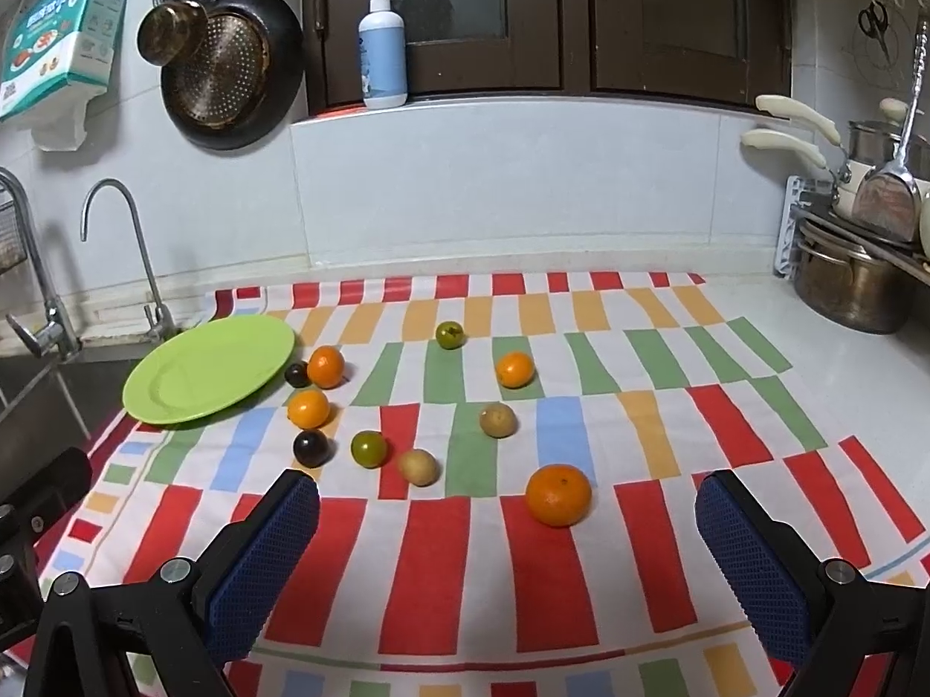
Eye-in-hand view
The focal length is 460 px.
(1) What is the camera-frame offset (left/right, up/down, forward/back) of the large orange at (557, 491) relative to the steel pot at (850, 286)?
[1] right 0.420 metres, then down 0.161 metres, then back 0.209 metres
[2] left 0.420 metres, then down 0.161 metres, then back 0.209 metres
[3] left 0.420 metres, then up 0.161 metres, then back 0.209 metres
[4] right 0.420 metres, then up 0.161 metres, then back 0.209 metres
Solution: 2
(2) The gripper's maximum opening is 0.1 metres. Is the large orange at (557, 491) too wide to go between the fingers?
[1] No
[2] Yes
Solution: 1
